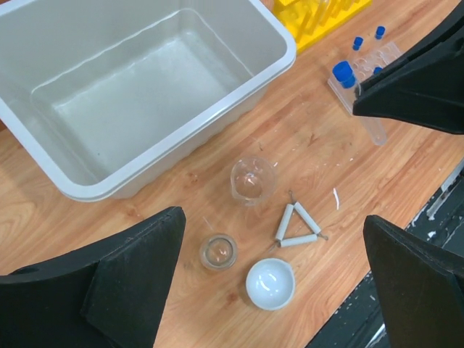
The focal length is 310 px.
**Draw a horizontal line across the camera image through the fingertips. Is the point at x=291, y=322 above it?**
no

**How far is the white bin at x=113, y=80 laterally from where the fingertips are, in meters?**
0.238 meters left

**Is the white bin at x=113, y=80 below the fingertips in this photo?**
no

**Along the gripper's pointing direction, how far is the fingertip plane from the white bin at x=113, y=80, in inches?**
12.3 inches

